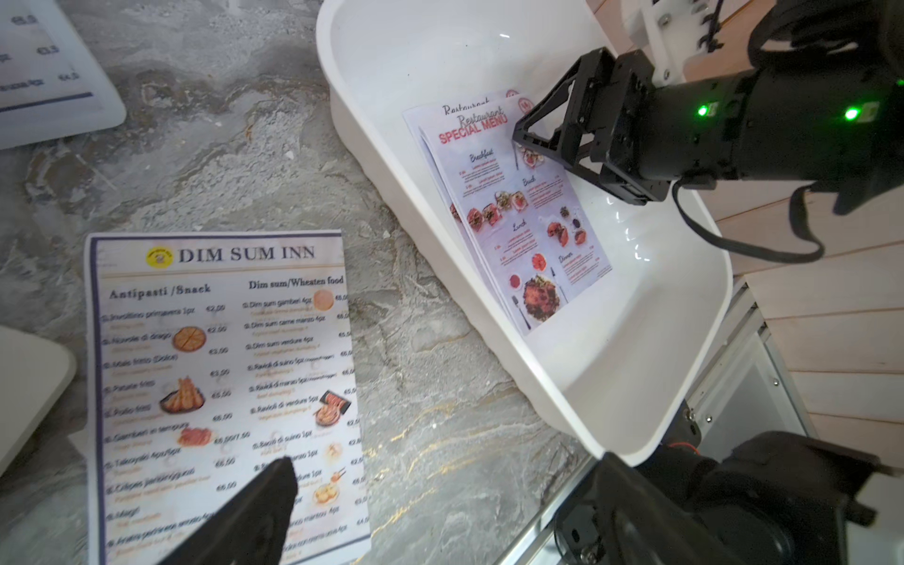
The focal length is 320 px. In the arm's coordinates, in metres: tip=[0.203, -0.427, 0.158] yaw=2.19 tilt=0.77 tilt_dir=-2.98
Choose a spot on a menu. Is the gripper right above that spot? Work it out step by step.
Menu: pixel (221, 375)
Where the gripper would land: (365, 405)
Error right in the image ≈ -0.088 m
Error up in the image ≈ 0.022 m
Image right, in the arm's axes = (cos(yaw), sin(yaw)) = (cos(2.19), sin(2.19)) = (-0.580, 0.814)
Image up, in the arm's axes = (-sin(yaw), cos(yaw)) = (-0.814, -0.580)
Move = error right × image right + error up × image up = -0.088 × (-0.580, 0.814) + 0.022 × (-0.814, -0.580) = (0.033, -0.084) m
New position = tip + move = (0.203, -0.427) + (0.033, -0.084) = (0.236, -0.511) m
Distance to move = √(0.033² + (-0.084)²) = 0.090 m
Lined up (within 0.02 m)? 0.090 ≥ 0.02, so no
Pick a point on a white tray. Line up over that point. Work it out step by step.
White tray: pixel (604, 367)
Where the gripper would land: (365, 405)
Error right in the image ≈ 0.216 m
Error up in the image ≈ 0.022 m
Image right, in the arm's axes = (cos(yaw), sin(yaw)) = (cos(2.19), sin(2.19)) = (-0.580, 0.814)
Image up, in the arm's axes = (-sin(yaw), cos(yaw)) = (-0.814, -0.580)
Move = error right × image right + error up × image up = 0.216 × (-0.580, 0.814) + 0.022 × (-0.814, -0.580) = (-0.143, 0.163) m
New position = tip + move = (0.203, -0.427) + (-0.143, 0.163) = (0.060, -0.264) m
Distance to move = √((-0.143)² + 0.163²) = 0.217 m
Lined up already (within 0.02 m)? 0.217 ≥ 0.02, so no
